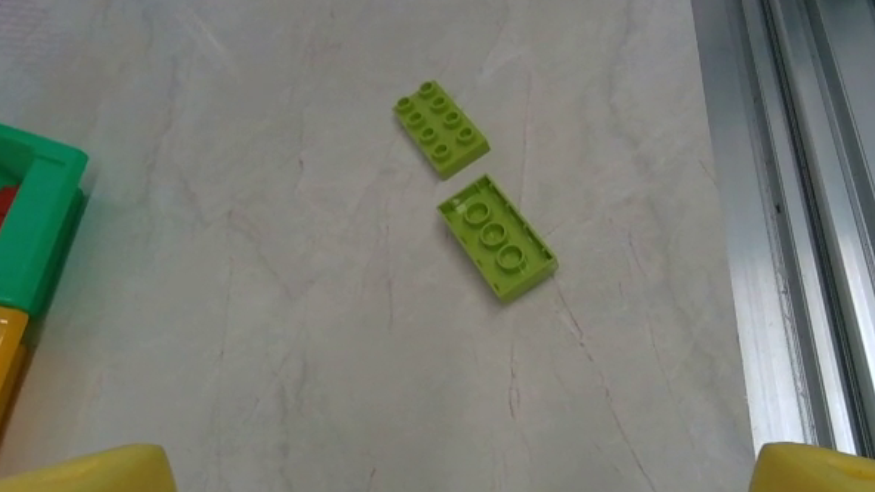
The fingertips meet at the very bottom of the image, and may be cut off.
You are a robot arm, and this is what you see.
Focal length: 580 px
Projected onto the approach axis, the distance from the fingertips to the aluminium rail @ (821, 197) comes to 6.7 in.
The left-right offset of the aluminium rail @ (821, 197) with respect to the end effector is 6.3 in to the right.
